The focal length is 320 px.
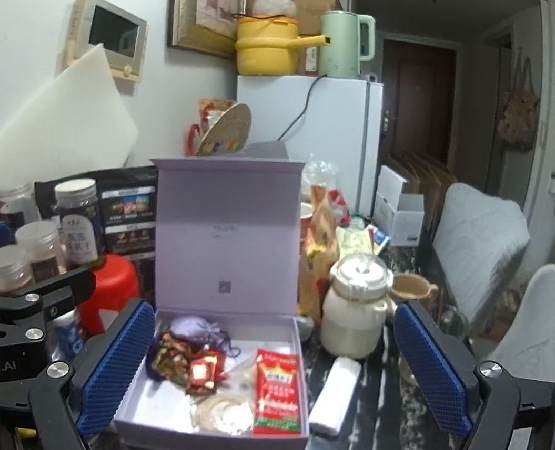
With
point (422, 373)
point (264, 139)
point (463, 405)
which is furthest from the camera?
point (264, 139)

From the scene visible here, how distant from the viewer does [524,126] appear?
1573mm

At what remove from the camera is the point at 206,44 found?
86.2 centimetres

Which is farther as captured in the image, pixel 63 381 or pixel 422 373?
pixel 422 373

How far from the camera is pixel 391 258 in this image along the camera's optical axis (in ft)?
2.615

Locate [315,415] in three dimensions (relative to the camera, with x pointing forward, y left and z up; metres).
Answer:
(0.353, -0.048, -0.239)

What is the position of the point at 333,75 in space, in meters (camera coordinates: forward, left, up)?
(0.992, -0.188, 0.500)

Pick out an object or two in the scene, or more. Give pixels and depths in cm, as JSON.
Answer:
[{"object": "cream lidded jar", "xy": [354, 303], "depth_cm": 43.1}, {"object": "long red sachet", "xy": [276, 391], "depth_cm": 36.3}, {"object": "open lilac gift box", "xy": [207, 440], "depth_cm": 28.8}, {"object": "white tube", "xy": [334, 395], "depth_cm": 38.5}, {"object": "lilac drawstring pouch", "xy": [192, 330], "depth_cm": 43.2}]

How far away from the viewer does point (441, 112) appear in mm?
3325

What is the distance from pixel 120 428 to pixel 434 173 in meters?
1.332

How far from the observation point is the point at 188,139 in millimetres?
960

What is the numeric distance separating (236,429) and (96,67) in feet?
2.093

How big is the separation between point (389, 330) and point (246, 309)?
262 mm

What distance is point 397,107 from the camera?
3.482 m

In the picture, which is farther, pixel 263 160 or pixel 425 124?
pixel 425 124

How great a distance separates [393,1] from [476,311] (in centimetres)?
258.6

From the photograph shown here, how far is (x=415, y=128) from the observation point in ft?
11.508

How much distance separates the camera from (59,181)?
1.377 feet
